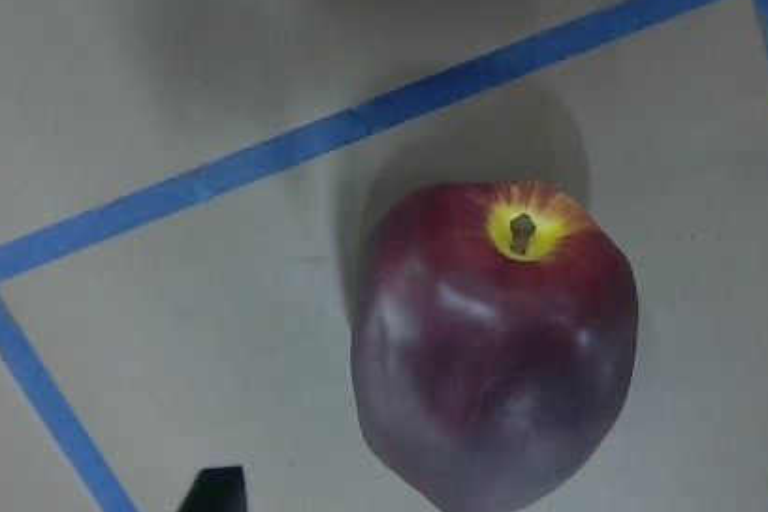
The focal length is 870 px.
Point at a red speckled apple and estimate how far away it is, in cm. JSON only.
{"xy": [496, 307], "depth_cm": 20.7}
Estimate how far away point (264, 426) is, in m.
0.271
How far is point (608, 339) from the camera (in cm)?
21.1
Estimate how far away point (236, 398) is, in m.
0.267
